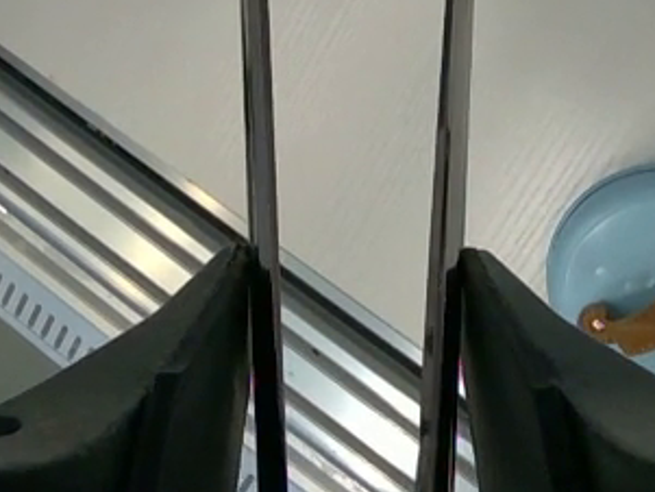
Depth reading at the spot at (473, 188)?
(A) 26 cm
(B) 66 cm
(C) 41 cm
Answer: (C) 41 cm
camera to the spot at (495, 303) distance pls
(A) 7 cm
(B) 11 cm
Answer: (B) 11 cm
How far is it from the spot at (495, 303) over to the spot at (486, 42)?
(A) 30 cm
(B) 248 cm
(C) 123 cm
(D) 61 cm
Answer: (A) 30 cm
So how far away from us is the spot at (486, 42) in this picture?
(A) 19 cm
(B) 39 cm
(C) 79 cm
Answer: (B) 39 cm
Is the camera closer to the spot at (118, 216) than to the spot at (595, 312)?
(A) No
(B) Yes
Answer: (A) No
What's the range from the camera to the spot at (11, 170)?
(A) 6 cm
(B) 25 cm
(C) 51 cm
(D) 12 cm
Answer: (C) 51 cm
